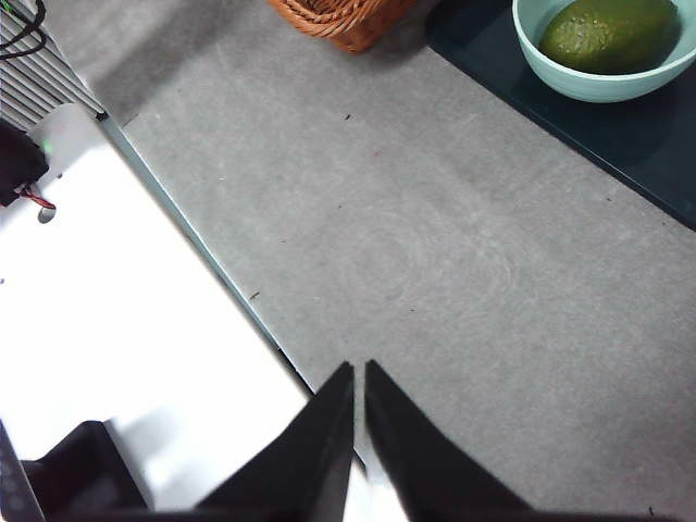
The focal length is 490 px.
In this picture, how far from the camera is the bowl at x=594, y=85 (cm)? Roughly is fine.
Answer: 29 cm
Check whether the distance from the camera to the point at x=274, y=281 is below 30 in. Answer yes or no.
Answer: yes
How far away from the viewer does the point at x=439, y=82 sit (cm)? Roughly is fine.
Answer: 38 cm
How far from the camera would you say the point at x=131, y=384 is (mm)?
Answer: 364 mm
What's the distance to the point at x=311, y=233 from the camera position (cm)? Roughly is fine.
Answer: 37 cm
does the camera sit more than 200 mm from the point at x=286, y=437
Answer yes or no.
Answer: no
